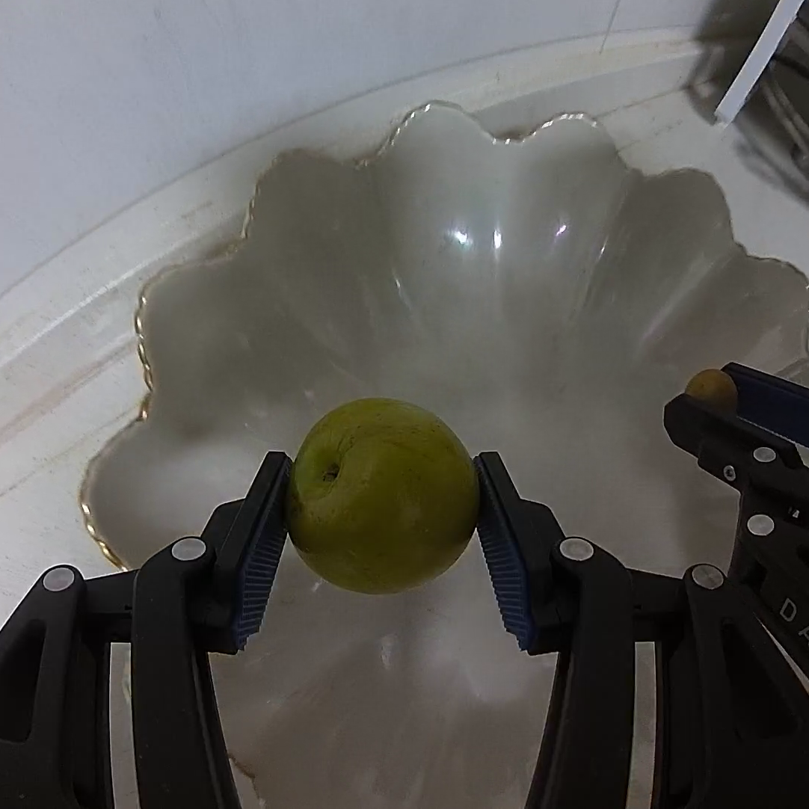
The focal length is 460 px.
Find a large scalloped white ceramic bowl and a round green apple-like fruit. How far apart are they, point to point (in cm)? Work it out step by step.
Large scalloped white ceramic bowl: pixel (534, 291), depth ≈ 19.7 cm
Round green apple-like fruit: pixel (384, 486), depth ≈ 8.7 cm
Offset in the image plane ≈ 8.5 cm
Depth offset = 19.7 − 8.7 = 11.0 cm
Distance = √(offset in the image plane² + depth offset²) = √(8.5² + 11.0²) = 13.9 cm
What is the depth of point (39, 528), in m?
0.168
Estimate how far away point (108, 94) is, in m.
0.117
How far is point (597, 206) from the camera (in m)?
0.180
